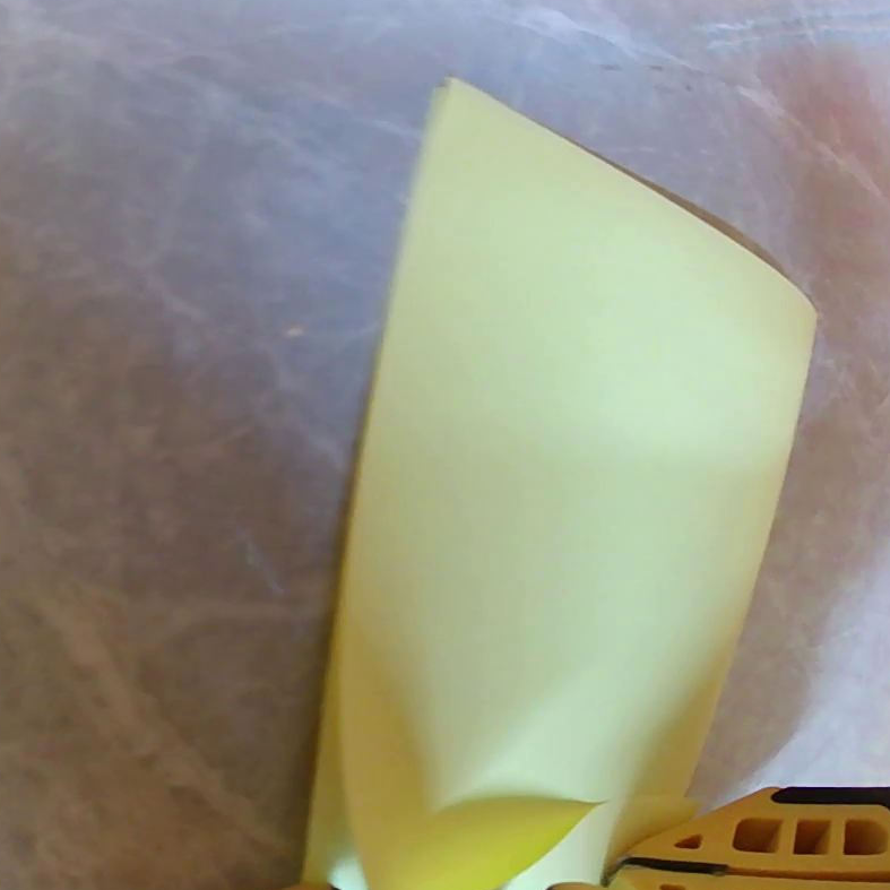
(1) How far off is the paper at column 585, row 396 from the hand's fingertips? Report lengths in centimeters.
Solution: 7 cm
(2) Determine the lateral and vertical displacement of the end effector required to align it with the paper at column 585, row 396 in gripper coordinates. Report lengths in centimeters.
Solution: right by 3 cm and up by 5 cm
